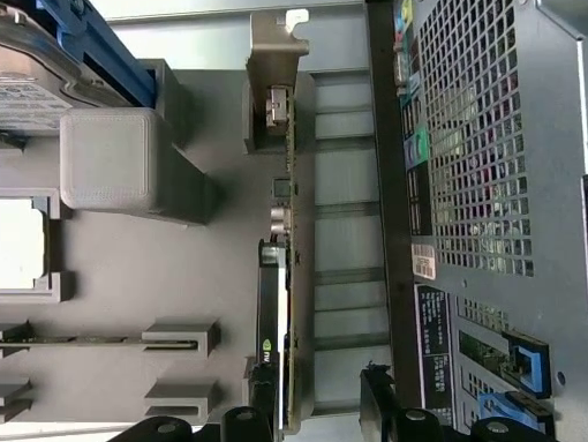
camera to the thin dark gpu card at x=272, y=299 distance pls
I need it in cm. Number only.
19.2

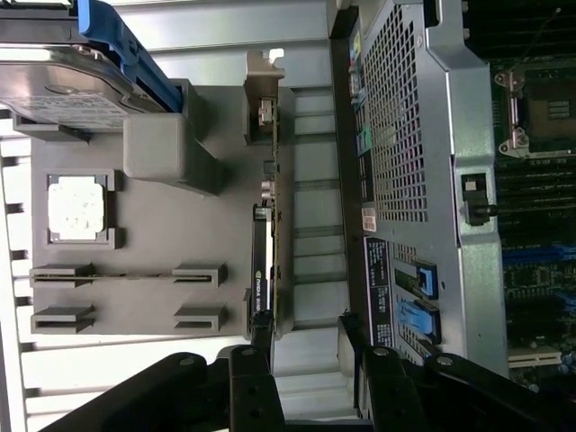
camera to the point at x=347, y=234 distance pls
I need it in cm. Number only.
28.7

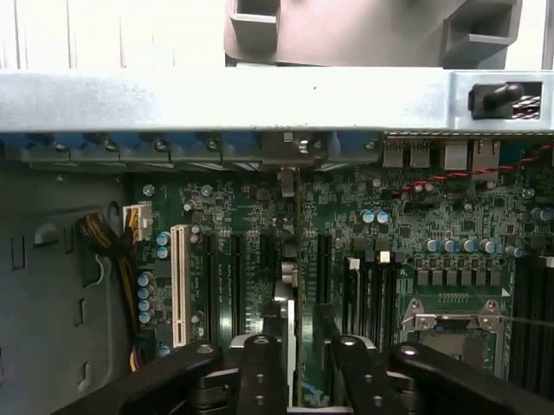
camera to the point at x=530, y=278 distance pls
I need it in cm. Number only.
24.3

